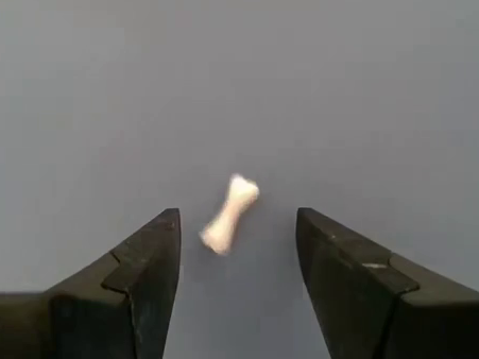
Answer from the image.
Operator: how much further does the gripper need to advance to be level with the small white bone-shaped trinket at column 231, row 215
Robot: About 0.9 centimeters
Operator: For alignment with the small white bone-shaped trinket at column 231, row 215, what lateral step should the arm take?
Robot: 0.3 centimeters to the left
